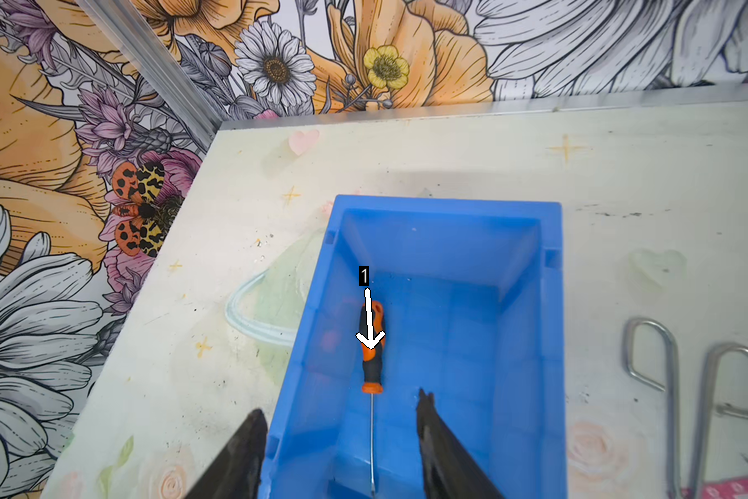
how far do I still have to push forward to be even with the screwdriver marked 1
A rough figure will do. 0.14 meters
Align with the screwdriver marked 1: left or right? right
